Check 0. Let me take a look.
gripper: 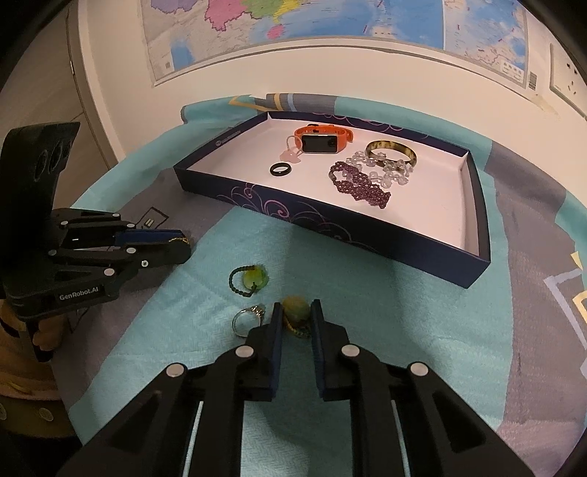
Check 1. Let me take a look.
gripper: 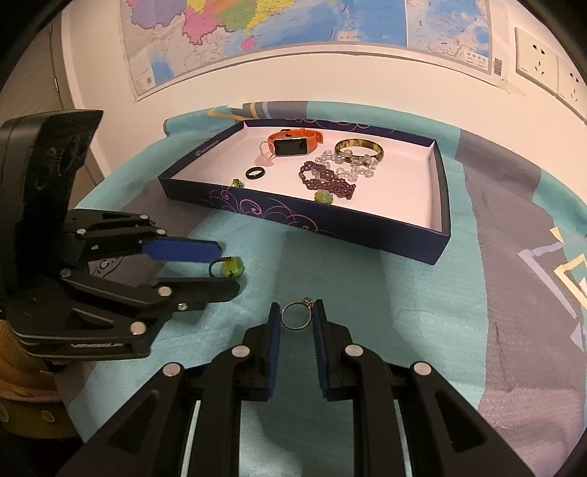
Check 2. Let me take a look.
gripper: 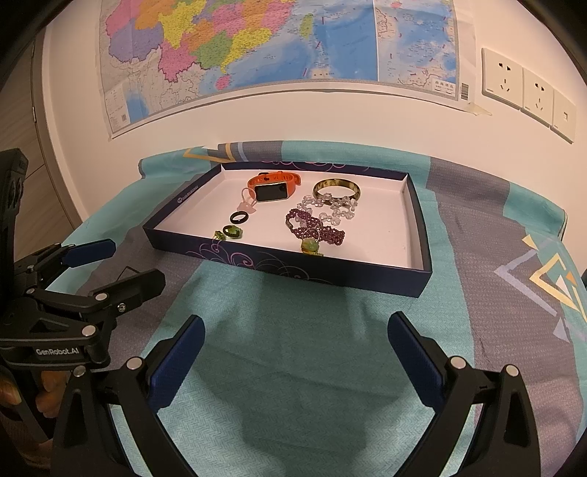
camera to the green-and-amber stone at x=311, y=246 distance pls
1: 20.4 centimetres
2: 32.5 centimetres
1
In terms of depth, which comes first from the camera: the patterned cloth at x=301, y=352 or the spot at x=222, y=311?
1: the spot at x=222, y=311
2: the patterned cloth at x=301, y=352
2
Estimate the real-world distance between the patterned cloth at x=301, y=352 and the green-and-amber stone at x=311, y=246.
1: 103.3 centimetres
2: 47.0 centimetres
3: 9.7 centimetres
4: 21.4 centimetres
3
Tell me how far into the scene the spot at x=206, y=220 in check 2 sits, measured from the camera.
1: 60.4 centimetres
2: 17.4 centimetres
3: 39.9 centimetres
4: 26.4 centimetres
4
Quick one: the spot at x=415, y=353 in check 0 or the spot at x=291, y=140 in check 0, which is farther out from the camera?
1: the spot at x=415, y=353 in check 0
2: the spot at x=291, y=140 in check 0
2
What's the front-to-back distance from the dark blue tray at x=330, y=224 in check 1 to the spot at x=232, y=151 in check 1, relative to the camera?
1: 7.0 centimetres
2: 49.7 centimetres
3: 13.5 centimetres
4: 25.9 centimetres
3
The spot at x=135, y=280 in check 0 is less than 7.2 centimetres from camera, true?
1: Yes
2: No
2
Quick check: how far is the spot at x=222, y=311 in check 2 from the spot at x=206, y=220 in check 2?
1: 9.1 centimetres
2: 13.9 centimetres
2
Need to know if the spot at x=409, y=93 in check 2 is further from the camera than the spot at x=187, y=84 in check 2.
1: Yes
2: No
2
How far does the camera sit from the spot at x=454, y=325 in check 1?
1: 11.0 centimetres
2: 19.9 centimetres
1
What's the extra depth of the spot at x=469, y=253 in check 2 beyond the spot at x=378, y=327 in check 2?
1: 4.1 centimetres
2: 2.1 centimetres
1
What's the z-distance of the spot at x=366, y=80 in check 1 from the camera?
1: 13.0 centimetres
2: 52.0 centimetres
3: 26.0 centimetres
3
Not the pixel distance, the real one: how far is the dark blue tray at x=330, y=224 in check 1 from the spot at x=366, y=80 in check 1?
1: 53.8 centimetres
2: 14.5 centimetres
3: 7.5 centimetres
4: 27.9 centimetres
4
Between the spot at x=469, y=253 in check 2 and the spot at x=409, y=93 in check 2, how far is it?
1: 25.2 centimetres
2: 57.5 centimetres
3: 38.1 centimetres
1
